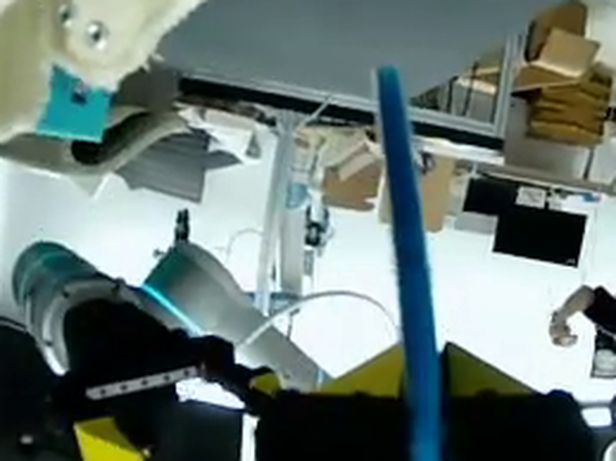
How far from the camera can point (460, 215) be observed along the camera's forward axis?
3.081m

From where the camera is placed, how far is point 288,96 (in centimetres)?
140.7

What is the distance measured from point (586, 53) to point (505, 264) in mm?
1895

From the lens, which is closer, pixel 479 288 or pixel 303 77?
pixel 303 77

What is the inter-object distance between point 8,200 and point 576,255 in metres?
4.213

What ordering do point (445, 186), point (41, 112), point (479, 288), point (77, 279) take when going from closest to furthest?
point (41, 112)
point (77, 279)
point (445, 186)
point (479, 288)

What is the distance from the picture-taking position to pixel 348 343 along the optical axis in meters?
3.441

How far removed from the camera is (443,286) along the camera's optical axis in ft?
10.850

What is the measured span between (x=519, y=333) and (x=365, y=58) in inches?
129.07

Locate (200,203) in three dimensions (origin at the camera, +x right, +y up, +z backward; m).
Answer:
(-0.747, 0.172, -3.423)

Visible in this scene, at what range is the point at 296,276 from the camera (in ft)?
6.334

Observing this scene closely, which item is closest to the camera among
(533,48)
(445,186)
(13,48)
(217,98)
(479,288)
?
(13,48)

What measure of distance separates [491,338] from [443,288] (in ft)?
1.726

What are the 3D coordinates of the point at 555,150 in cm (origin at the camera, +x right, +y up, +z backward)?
(162.1, 50.2, -296.9)

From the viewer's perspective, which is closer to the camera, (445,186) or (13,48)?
(13,48)

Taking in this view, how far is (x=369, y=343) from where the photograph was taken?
342.5cm

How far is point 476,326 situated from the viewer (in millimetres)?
3328

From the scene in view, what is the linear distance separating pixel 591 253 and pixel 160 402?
347.5 cm

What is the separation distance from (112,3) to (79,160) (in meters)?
1.852

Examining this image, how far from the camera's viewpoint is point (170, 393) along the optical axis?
1.012 ft

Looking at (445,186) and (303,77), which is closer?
(303,77)

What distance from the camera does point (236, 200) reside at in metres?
3.391

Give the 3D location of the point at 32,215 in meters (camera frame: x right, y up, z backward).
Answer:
(-2.237, 0.035, -3.580)
